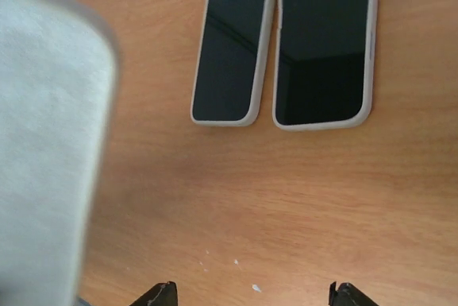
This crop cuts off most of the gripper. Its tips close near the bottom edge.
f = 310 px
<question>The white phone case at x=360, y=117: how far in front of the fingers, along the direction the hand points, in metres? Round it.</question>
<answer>0.14</answer>
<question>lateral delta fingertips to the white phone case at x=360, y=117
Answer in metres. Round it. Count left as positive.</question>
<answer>-0.07</answer>
